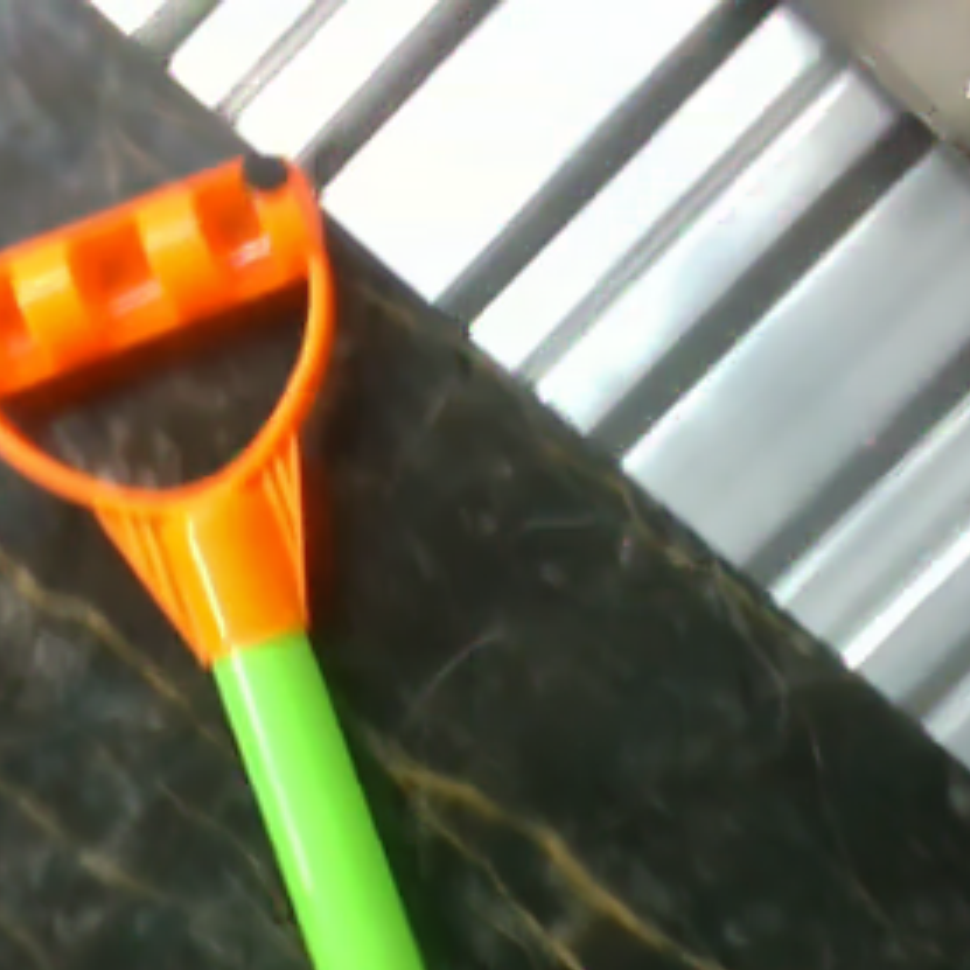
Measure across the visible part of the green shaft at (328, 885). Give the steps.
Physical span: about 1.9 cm
Endpoints: (292, 898), (388, 865)
Span in the image = sqrt((388 - 292)^2 + (898 - 865)^2) = 102 px
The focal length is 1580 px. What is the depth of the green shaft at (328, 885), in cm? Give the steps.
Distance from the camera = focal length * physical span / span in the image = 1580 * 1.9 / 102 = 29.4 cm
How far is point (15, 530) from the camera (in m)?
0.320
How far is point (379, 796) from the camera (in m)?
0.316
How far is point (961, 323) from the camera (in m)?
0.309
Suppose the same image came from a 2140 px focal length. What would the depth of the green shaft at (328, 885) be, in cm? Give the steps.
Distance from the camera = focal length * physical span / span in the image = 2140 * 1.9 / 102 = 39.9 cm
